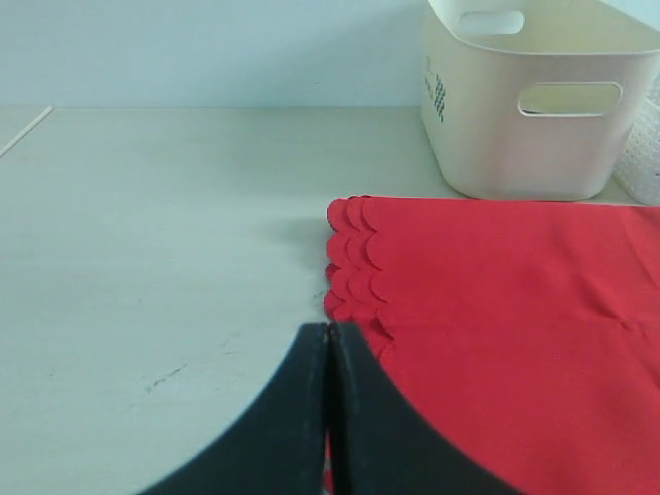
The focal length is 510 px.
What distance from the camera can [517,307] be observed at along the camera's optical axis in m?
0.360

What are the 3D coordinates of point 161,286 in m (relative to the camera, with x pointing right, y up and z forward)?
(-0.128, -0.047, 0.390)

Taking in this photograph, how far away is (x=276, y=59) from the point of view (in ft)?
2.064

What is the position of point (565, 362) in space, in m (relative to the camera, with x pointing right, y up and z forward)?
(0.149, -0.087, 0.322)

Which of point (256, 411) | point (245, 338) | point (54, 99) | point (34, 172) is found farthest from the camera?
point (54, 99)

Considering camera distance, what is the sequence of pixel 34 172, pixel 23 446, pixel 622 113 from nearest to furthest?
pixel 23 446, pixel 622 113, pixel 34 172

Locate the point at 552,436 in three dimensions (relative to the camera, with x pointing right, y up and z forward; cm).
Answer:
(12.3, -11.6, 28.1)

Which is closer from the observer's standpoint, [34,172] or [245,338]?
[245,338]

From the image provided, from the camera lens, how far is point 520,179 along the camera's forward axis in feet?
1.502

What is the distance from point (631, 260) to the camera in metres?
0.401

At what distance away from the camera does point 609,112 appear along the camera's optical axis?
416 mm

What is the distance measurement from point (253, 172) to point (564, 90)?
0.362 metres

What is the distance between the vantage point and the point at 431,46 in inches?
20.10

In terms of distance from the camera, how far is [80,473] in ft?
0.894

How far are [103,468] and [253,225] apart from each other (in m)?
0.227

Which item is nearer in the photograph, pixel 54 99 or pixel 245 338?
pixel 245 338

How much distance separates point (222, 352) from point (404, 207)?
0.626 ft

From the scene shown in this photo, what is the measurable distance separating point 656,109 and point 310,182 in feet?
1.025

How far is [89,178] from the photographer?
520mm

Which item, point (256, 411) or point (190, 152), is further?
point (190, 152)

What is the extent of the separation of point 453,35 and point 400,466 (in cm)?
42.0

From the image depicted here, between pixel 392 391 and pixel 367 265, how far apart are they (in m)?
0.309

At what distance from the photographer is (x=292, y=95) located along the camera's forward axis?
656mm
